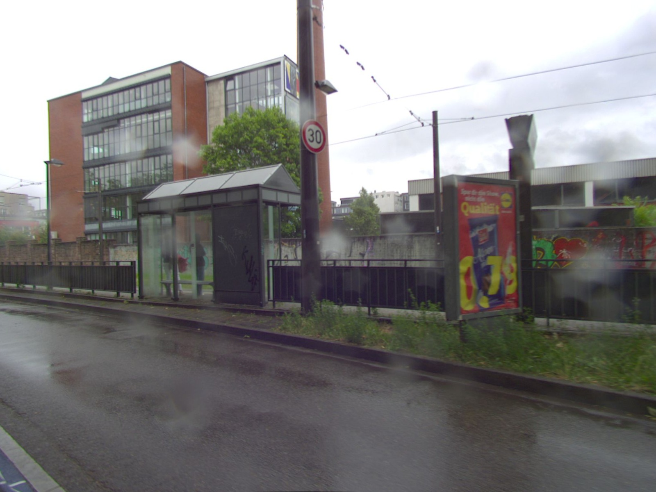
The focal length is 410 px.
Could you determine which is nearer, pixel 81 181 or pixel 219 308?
pixel 219 308

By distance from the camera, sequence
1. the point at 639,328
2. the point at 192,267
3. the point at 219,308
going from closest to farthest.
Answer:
the point at 639,328, the point at 219,308, the point at 192,267

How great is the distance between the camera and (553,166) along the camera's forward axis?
67.2 ft

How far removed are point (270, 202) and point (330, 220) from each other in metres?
33.5

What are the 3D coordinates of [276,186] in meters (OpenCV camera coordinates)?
(-1.15, -1.29, 9.13)

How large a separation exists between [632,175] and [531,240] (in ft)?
56.0

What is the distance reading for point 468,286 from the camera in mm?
5442

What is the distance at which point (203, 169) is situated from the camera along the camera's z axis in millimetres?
31764

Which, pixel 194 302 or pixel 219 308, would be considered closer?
pixel 219 308

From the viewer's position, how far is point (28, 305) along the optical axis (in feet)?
41.6

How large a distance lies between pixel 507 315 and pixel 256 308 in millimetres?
4866

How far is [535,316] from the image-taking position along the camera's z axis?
6.32m

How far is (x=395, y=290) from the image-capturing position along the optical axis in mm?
7234

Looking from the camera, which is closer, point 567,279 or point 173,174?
point 567,279

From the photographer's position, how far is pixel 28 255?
33.1 meters

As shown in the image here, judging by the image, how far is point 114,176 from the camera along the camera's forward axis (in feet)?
128

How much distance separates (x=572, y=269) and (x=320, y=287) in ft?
12.9

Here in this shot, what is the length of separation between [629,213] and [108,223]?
40.4 meters

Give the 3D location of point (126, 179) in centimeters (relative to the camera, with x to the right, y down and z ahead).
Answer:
(-1946, -618, 3848)

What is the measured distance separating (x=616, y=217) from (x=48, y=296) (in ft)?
70.0

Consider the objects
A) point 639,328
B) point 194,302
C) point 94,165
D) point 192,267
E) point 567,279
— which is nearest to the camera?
point 639,328

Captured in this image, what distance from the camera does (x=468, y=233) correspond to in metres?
15.7

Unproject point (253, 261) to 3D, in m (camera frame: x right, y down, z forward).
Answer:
(-1.59, 0.33, 8.69)
